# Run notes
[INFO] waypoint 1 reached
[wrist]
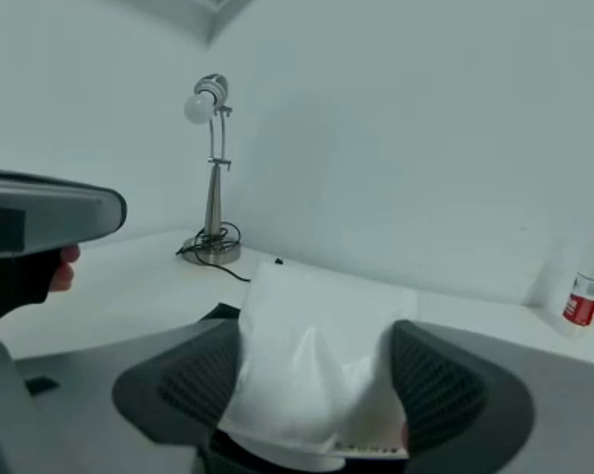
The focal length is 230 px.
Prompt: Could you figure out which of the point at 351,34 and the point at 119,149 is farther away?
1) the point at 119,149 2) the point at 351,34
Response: 1)

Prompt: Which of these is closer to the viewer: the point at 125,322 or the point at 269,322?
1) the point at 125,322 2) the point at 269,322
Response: 2)

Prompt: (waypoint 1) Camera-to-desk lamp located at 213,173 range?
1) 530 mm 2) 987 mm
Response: 1)

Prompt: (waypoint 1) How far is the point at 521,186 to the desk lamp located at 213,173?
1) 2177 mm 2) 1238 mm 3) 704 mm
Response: 3)

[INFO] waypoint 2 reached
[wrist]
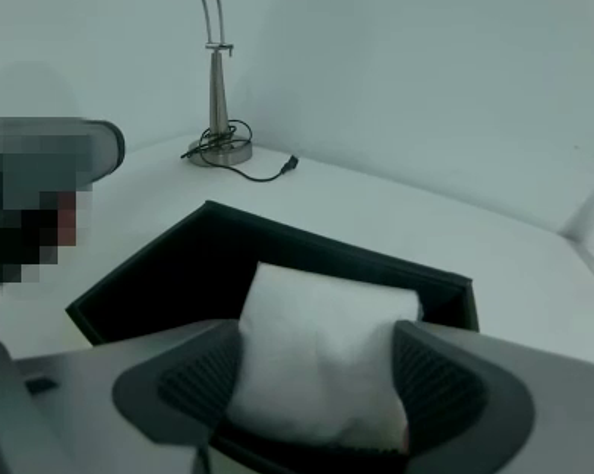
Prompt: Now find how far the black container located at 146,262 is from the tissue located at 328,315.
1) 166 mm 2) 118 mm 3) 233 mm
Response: 2)

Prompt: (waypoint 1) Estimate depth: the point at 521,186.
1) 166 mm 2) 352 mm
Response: 2)

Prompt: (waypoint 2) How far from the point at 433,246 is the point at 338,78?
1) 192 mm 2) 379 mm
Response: 2)

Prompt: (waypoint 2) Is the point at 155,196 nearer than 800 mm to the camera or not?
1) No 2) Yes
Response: 2)

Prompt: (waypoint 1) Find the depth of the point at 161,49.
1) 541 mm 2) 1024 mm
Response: 1)

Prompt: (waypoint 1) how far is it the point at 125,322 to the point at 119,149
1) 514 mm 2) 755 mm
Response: 1)

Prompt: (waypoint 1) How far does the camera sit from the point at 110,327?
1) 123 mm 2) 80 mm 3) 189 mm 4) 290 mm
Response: 4)

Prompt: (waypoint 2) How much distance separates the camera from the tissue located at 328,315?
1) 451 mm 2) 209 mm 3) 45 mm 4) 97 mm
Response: 4)

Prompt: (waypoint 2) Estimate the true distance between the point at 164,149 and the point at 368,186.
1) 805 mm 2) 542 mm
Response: 2)

